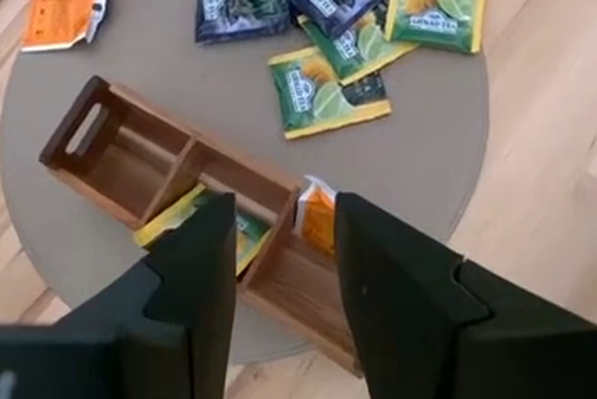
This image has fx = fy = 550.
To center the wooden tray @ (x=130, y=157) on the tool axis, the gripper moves 9.1 cm to the left and 10.5 cm down.
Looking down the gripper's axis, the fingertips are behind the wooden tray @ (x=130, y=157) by 27.6 cm.
